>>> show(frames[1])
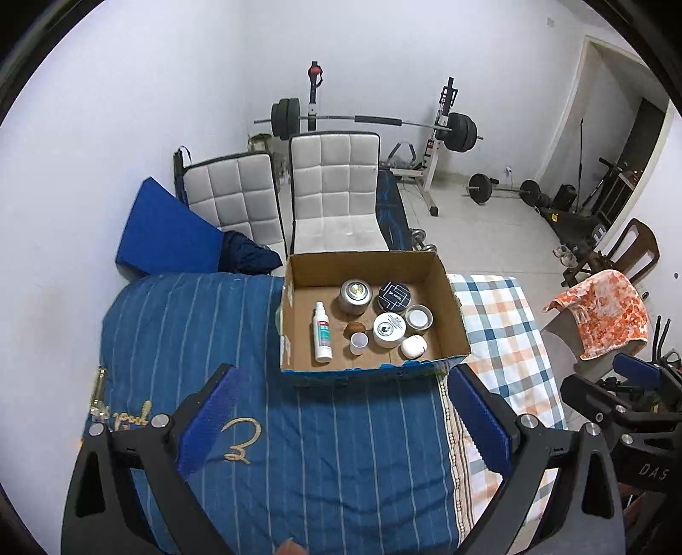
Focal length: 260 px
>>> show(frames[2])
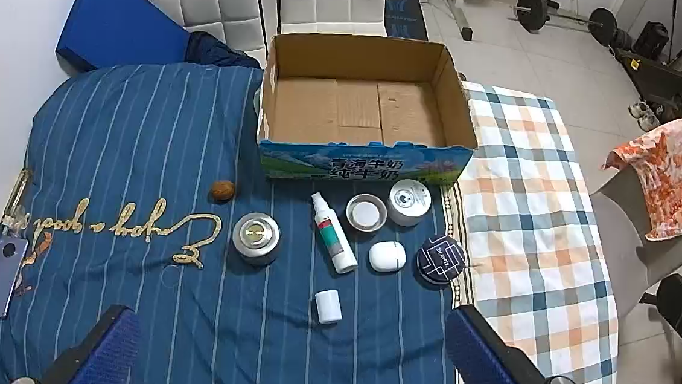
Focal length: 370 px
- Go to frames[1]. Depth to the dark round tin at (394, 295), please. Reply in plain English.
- 56.4 centimeters.
